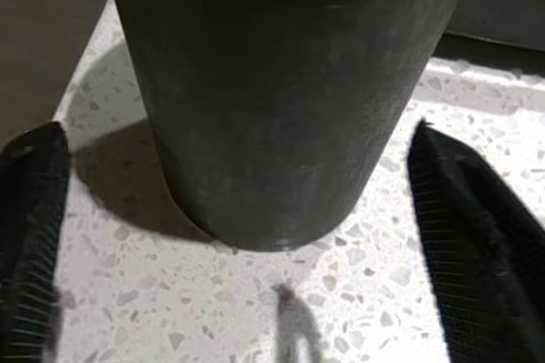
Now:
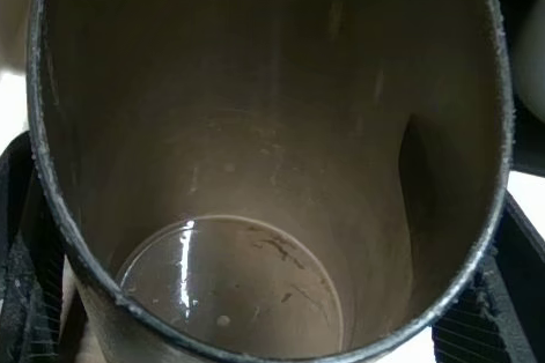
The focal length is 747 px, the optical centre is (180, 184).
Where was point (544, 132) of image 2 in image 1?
out of view
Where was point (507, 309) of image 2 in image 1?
on the gripper
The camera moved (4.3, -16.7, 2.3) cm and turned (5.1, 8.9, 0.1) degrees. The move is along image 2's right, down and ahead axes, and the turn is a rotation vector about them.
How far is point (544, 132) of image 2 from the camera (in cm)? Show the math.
Match in image 1: out of view, so can't triangulate
Depth: about 28.8 cm
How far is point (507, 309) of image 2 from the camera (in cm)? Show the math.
Match in image 1: it moves with the camera, so can't triangulate
Depth: about 9.5 cm
